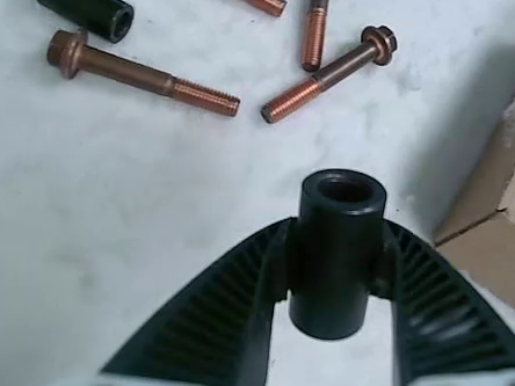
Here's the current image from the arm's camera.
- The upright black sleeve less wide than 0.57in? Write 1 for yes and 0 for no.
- 0
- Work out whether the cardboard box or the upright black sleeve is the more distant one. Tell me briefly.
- My answer is the cardboard box.
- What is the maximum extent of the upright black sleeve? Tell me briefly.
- My estimate is 1.6in.
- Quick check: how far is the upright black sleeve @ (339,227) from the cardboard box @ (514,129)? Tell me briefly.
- Roughly 5.0in in a straight line.
